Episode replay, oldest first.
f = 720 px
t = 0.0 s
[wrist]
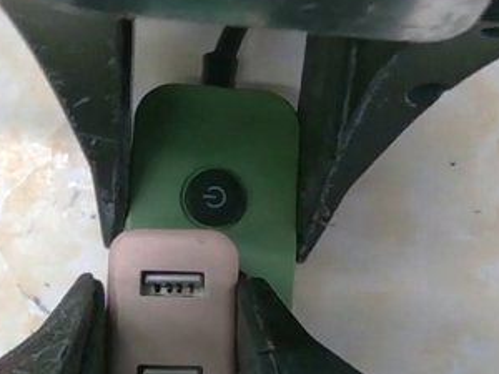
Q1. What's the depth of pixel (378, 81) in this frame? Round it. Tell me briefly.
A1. Roughly 0.14 m.

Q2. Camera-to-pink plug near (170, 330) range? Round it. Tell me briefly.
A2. The pink plug near (170, 330) sits about 0.13 m away.

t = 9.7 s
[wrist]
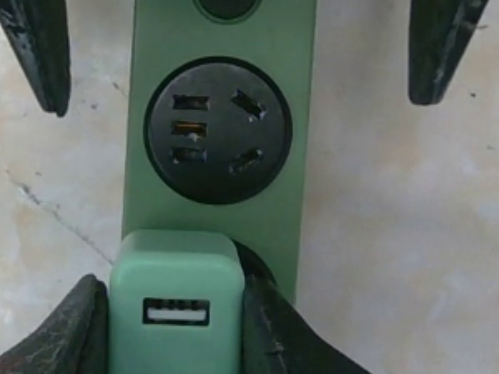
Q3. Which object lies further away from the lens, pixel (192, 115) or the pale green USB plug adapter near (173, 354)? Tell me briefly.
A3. It would be pixel (192, 115).

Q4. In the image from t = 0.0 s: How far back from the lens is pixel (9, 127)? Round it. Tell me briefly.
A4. It's roughly 0.22 m from the lens.

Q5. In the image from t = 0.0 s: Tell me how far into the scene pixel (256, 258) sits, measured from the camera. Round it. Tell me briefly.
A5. Somewhere near 0.19 m.

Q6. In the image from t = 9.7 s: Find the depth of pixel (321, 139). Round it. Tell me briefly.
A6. The depth is 0.21 m.

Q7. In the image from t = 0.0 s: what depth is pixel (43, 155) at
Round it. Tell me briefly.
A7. Depth: 0.22 m.

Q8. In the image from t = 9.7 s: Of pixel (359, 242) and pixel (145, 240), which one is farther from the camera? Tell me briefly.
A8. That would be pixel (359, 242).

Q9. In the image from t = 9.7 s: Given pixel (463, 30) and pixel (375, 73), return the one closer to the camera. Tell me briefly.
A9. Pixel (463, 30) is nearer the lens.

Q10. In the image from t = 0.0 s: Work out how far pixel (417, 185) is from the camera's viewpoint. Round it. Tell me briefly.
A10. 0.23 m from the camera.

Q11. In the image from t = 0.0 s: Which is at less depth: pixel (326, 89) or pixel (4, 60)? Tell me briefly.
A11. That's pixel (326, 89).

